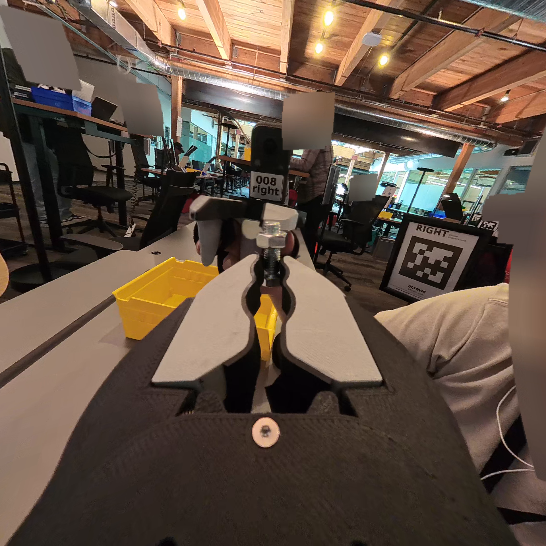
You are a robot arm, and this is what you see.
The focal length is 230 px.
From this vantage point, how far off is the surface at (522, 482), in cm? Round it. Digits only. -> 25
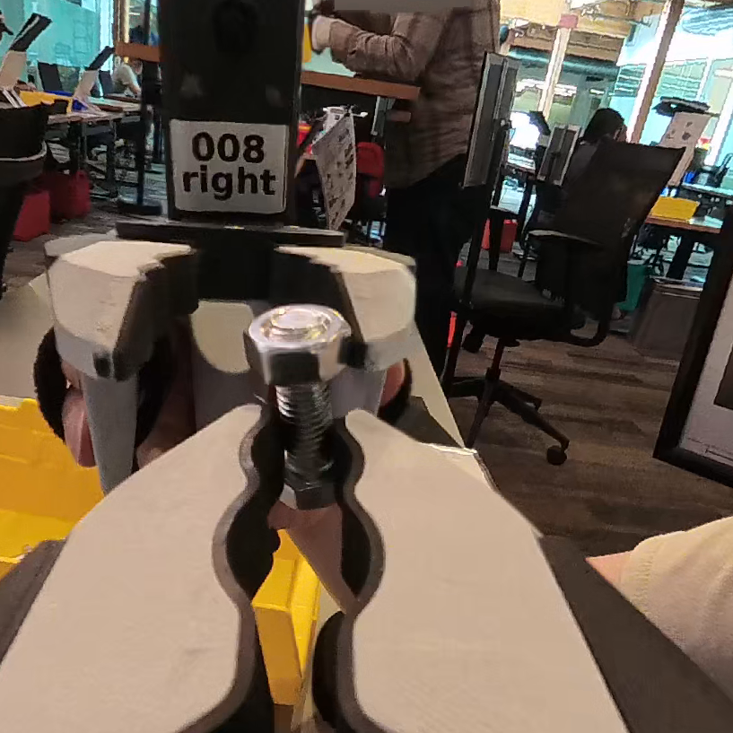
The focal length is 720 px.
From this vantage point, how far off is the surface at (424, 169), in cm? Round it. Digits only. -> 228
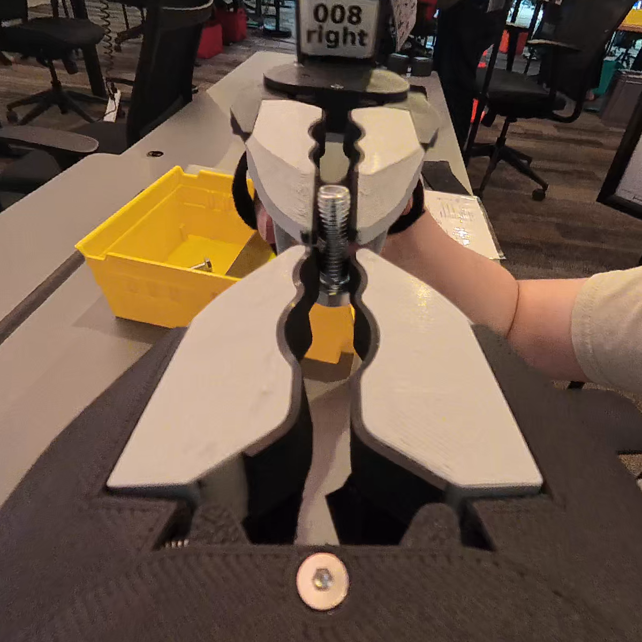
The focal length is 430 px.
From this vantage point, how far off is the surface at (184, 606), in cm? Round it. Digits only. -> 5
